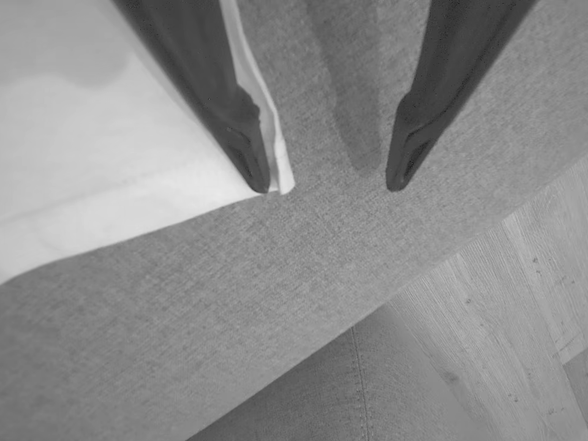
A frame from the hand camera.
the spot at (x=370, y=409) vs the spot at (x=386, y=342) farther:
the spot at (x=386, y=342)
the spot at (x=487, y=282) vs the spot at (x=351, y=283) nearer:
the spot at (x=351, y=283)
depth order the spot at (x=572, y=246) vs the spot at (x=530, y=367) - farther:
the spot at (x=530, y=367)
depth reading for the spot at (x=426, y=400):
10 inches
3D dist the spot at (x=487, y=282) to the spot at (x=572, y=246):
8 inches
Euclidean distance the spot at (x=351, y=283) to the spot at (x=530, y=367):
31 inches
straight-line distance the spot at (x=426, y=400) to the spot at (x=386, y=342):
2 inches
